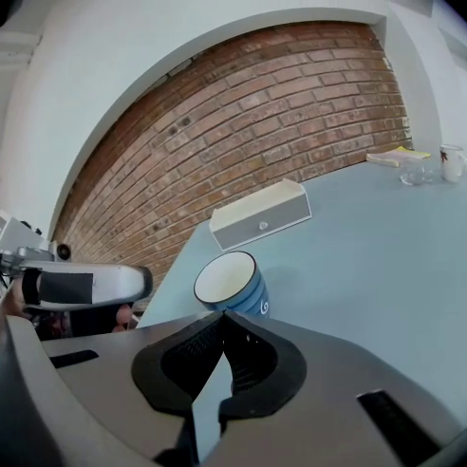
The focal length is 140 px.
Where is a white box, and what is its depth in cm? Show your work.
Pixel: (279, 206)
Opposite edges: (212, 232), (305, 195)
Apparent size = √((305 − 212)² + (232 − 195)²) = 100 px
Physical size ≈ 23.3 cm
Depth = focal length × physical size ÷ apparent size = 140 × 23.3 ÷ 100 = 32.6 cm
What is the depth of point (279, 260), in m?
0.26
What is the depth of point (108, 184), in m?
0.68
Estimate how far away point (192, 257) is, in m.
0.44
